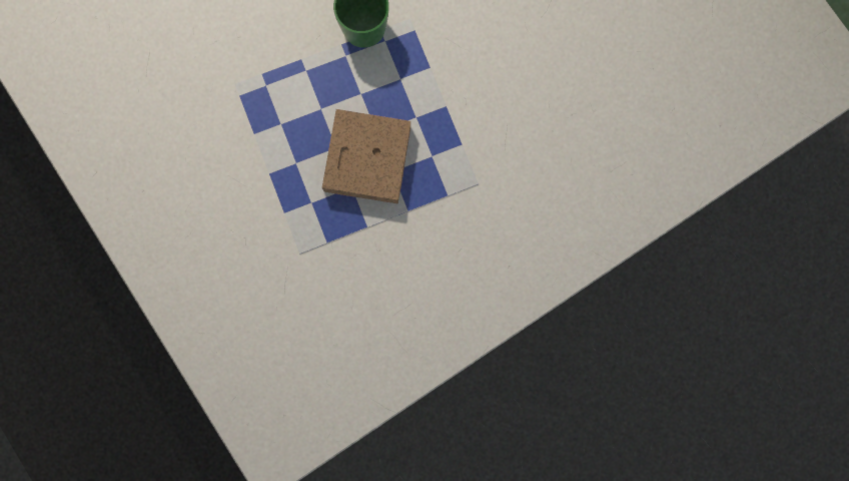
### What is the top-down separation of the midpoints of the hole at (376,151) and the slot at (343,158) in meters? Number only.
0.045

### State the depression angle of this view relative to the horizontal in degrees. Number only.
83

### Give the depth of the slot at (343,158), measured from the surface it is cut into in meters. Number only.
0.005

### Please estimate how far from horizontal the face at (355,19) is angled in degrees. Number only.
0

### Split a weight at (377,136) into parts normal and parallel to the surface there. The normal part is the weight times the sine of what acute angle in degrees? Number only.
90

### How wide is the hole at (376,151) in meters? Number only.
0.011

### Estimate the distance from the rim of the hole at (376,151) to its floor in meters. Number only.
0.006

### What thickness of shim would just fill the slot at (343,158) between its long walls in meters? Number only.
0.011

